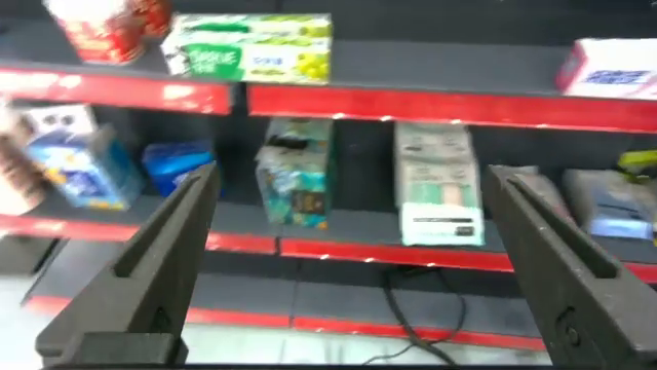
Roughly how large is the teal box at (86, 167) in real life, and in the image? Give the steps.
True size: about 20.0 cm
Opposite edges: (63, 132), (113, 208)
Size in the image = sqrt((113 - 63)^2 + (208 - 132)^2) = 91 px
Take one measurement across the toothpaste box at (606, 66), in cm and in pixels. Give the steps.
True size: about 7.1 cm
Opposite edges: (606, 39), (606, 97)
Size in the image = 97 - 39 = 58 px
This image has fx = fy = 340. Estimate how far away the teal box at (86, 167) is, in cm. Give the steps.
Depth = focal length * true size / size in the image = 340 * 20.0 / 91 = 74.7 cm
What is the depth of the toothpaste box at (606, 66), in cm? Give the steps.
Depth = focal length * true size / size in the image = 340 * 7.1 / 58 = 41.6 cm
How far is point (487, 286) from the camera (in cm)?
108.9
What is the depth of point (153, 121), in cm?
93.3
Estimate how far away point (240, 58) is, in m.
0.450
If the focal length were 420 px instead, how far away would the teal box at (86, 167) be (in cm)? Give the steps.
Depth = focal length * true size / size in the image = 420 * 20.0 / 91 = 92.3 cm
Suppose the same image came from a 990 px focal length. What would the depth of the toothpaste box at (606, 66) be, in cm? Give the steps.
Depth = focal length * true size / size in the image = 990 * 7.1 / 58 = 121.2 cm
